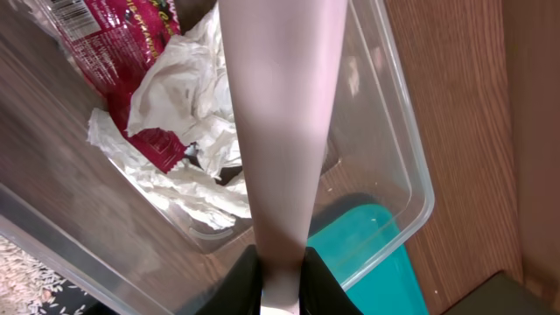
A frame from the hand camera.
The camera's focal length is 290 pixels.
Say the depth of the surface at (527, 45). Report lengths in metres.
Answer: 0.282 m
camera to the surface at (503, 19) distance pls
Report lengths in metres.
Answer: 0.289 m
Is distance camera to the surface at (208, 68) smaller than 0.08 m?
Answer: no
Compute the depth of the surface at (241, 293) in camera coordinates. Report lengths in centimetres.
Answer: 6.3 cm
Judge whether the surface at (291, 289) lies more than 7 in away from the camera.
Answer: no
